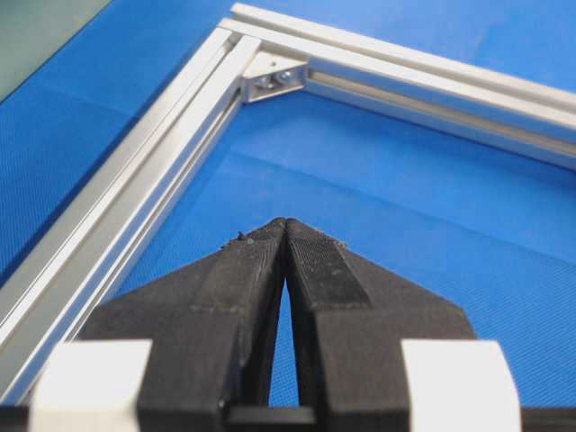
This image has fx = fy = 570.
the spot at [98, 134] z-depth - 31.3 cm.
distance camera to the spot at [394, 163] - 30.8 cm.
viewer distance to the spot at [327, 145] - 31.5 cm.
point-to-point distance the spot at [327, 145]–the spot at [54, 264] - 15.4 cm.
the spot at [170, 188] observed depth - 28.1 cm.
3D dist the spot at [394, 163] to the spot at [534, 359] - 12.0 cm.
the spot at [170, 188] → the spot at [437, 126] length - 15.3 cm.
the spot at [54, 264] depth - 23.8 cm.
